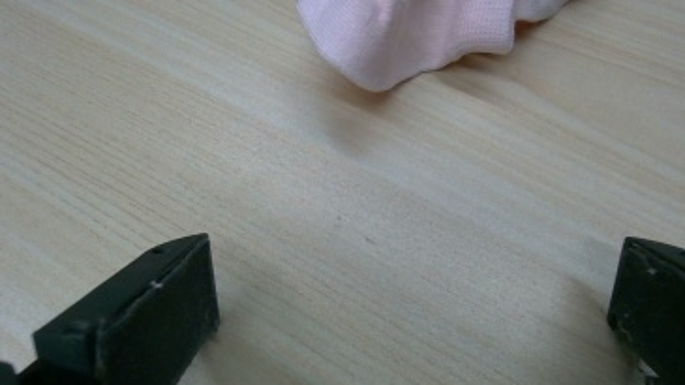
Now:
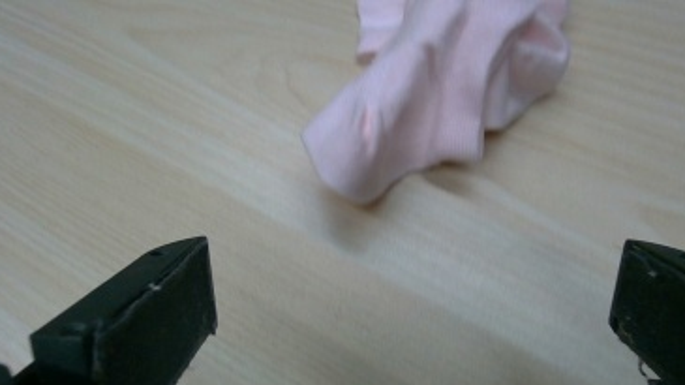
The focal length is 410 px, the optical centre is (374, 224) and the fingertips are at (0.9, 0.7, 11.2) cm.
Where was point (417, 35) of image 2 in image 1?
out of view
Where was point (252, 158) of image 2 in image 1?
[234, 53]
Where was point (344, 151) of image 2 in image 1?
[350, 16]
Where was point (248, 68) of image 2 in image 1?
out of view
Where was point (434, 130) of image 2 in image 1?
[455, 16]
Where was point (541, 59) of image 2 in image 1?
out of view
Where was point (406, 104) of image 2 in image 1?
out of view
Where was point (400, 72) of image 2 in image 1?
out of view
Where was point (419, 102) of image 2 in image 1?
out of view
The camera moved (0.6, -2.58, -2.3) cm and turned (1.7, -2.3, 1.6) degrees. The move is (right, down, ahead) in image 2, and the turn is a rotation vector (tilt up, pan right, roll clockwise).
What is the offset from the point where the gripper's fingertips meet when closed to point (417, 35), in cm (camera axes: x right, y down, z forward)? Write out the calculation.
Same point in image 1: out of view, so can't triangulate
Depth by eye ≈ 13.5 cm
Right of the camera = (x − centre x) × depth / focal length = (417 − 374) × 13.5 / 410 = 1.4 cm
Down from the camera = (y − centre y) × depth / focal length = (35 − 224) × 13.5 / 410 = -6.2 cm
Offset = (right, down, depth) − fingertips = (1.4, -6.2, 13.5) − (0.9, 0.7, 11.2) = (0.5, -6.9, 2.3) cm
If I closed now, would that point be between the fingertips? no
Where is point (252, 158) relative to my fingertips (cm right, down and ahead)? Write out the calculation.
Same point in image 1: (234, 53)
Lens distortion: small
Without the rotation = (234, 53) rotated by (-1.7, 2.3, -1.6) degrees = (249, 73)
Parallax in y = 73 − 158 = -85 px
Pixels from centre = 73 − 224 = -151 px
Depth = (focal length × move down − pixels from centre × move ahead) / parallax = (410 × (-2.58) − (-151) × (-2.3)) / (-85) = (-1057.8 − 347.3) / (-85) = -1405.1 / (-85) = 16.5 cm
Right of the camera = (x − centre x) × depth / focal length = (252 − 374) × 16.5 / 410 = -4.9 cm
Down from the camera = (y − centre y) × depth / focal length = (158 − 224) × 16.5 / 410 = -2.7 cm
Offset = (right, down, depth) − fingertips = (-4.9, -2.7, 16.5) − (0.9, 0.7, 11.2) = (-5.8, -3.4, 5.3) cm
If I closed now, would that point be between the fingertips? no
